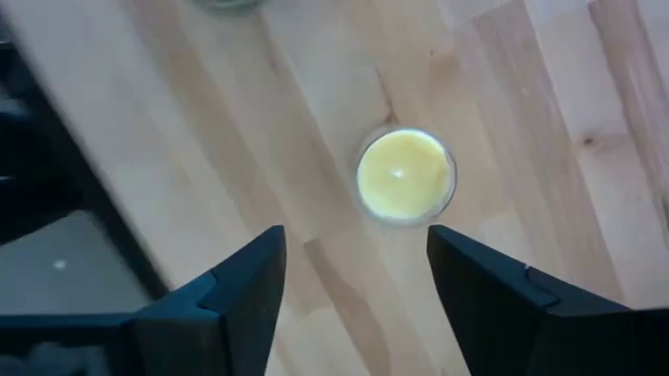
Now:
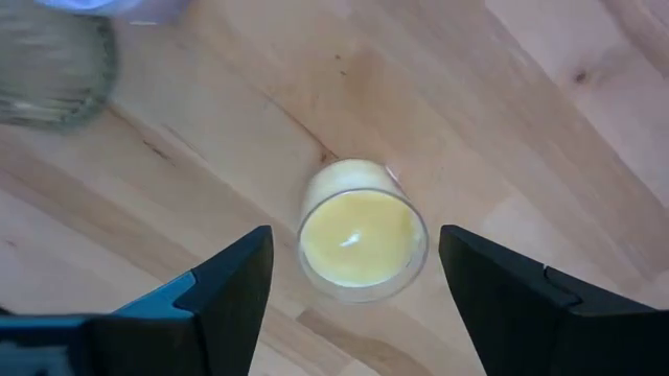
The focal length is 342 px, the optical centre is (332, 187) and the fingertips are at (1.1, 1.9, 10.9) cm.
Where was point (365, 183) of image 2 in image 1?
[421, 138]
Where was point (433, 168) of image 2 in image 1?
[462, 163]
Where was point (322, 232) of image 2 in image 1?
[376, 159]
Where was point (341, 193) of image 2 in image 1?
[405, 134]
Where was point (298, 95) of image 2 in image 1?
[392, 67]
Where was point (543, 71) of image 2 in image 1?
[564, 123]
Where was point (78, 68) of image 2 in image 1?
out of view
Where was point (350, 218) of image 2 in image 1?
[401, 156]
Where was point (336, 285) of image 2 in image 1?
[367, 205]
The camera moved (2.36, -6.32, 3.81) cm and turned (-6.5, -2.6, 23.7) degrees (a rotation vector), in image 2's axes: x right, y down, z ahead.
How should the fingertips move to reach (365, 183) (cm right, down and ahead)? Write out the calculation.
Match in image 1: (421, 138)
Lens distortion: small
With the camera's turn undone = (421, 138) rotated by (6.5, 2.6, -23.7) degrees = (404, 61)
Disparity in y = 61 − 183 = -122 px
Pixels from centre = 61 − 187 = -126 px
Depth = (focal length × move down − pixels from centre × move ahead) ÷ disparity = (342 × (-6.32) − (-126) × 3.81) ÷ (-122) = (-2161.44 − (-480.06)) ÷ (-122) = -1681.38 ÷ (-122) = 13.8 cm
Right of the camera = (x − centre x) × depth ÷ focal length = (365 − 332) × 13.8 ÷ 342 = 1.3 cm
Down from the camera = (y − centre y) × depth ÷ focal length = (183 − 187) × 13.8 ÷ 342 = -0.2 cm
From the fingertips = (right, down, depth) − fingertips = (1.3, -0.2, 13.8) − (1.1, 1.9, 10.9) = (0.2, -2.1, 2.9) cm
Between the fingers? no
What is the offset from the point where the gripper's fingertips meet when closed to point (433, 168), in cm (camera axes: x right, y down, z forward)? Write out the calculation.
Match in image 1: (462, 163)
Lens distortion: small
With the camera's turn undone = (462, 163) rotated by (6.5, 2.6, -23.7) degrees = (453, 68)
Disparity in y = 68 − 168 = -100 px
Pixels from centre = 68 − 187 = -119 px
Depth = (focal length × move down − pixels from centre × move ahead) ÷ disparity = (342 × (-6.32) − (-119) × 3.81) ÷ (-100) = (-2161.44 − (-453.39)) ÷ (-100) = -1708.05 ÷ (-100) = 17.1 cm
Right of the camera = (x − centre x) × depth ÷ focal length = (433 − 332) × 17.1 ÷ 342 = 5.1 cm
Down from the camera = (y − centre y) × depth ÷ focal length = (168 − 187) × 17.1 ÷ 342 = -1.0 cm
From the fingertips = (right, down, depth) − fingertips = (5.1, -1.0, 17.1) − (1.1, 1.9, 10.9) = (4.0, -2.9, 6.2) cm
Between the fingers? no
